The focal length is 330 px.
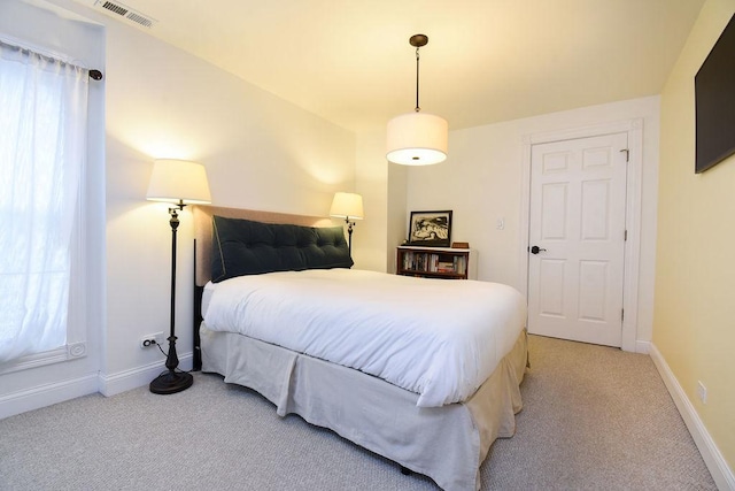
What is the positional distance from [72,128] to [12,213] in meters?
0.59

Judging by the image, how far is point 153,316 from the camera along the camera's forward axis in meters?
2.30

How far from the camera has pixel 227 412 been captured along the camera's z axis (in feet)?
6.28

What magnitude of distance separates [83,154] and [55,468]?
170 centimetres

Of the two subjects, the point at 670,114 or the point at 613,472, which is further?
the point at 670,114

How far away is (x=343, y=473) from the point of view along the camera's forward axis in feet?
4.72

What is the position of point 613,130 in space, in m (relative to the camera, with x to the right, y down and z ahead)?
(2.35, -1.10, 3.12)

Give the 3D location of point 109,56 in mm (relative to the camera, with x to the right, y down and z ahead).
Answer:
(-1618, -1182, 2053)

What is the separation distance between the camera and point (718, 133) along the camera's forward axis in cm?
151

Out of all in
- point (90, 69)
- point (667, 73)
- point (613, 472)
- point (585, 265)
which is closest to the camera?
point (613, 472)

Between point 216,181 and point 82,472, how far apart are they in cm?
195

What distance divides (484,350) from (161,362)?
2222 millimetres

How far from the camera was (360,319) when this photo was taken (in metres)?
1.58

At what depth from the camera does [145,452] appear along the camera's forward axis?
5.08 feet

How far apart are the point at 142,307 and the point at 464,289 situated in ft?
7.10

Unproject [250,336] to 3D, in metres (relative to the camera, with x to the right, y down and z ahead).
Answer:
(-0.73, 0.57, 2.04)

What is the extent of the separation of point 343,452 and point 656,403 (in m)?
2.00

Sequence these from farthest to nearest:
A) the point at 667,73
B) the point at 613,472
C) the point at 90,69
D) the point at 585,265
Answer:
the point at 585,265 > the point at 667,73 > the point at 90,69 > the point at 613,472

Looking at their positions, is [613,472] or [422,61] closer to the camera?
[613,472]

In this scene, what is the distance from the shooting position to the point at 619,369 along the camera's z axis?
2.60m

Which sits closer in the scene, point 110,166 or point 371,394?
point 371,394

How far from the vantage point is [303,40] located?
2.26 meters

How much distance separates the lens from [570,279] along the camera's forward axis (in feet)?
11.0
